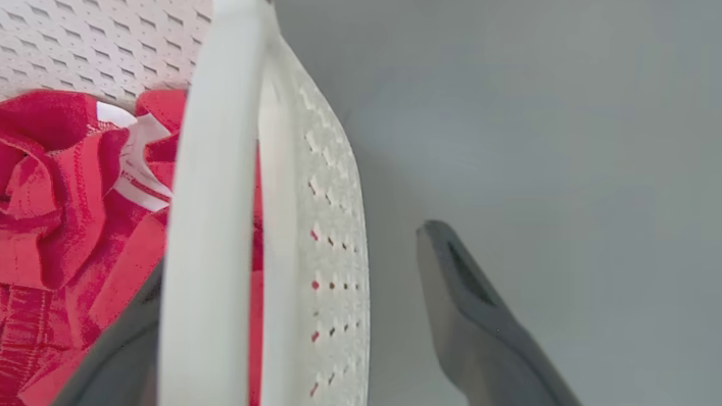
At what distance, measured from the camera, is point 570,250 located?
0.18 meters

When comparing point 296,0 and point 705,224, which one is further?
point 296,0

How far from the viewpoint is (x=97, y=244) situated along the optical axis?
0.20 m

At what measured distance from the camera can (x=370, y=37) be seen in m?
0.21

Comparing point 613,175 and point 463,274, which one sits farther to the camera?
point 613,175

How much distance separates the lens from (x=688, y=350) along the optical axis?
162 mm

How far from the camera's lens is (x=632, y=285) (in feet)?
0.56

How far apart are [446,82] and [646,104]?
6.7cm

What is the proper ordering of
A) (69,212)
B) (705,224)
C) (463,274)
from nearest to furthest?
(463,274) → (705,224) → (69,212)

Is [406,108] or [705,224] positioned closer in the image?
[705,224]

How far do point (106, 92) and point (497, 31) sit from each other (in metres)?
0.17

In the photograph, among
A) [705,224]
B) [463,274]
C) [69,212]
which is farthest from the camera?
[69,212]

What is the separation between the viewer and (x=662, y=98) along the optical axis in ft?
0.57

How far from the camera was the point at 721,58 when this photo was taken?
6.63 inches

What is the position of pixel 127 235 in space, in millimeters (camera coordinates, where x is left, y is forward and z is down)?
(96, 197, 13)

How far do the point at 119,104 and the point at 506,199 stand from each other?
169 mm

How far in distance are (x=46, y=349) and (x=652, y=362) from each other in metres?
0.23

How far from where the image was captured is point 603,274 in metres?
0.17

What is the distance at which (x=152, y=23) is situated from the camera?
166 millimetres

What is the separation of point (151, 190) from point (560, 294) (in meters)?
0.16

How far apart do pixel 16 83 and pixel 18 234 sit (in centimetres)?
6.7

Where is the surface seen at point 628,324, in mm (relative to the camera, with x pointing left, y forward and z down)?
(-85, 169, 39)

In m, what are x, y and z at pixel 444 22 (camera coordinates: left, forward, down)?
(-0.033, 0.202, -0.072)
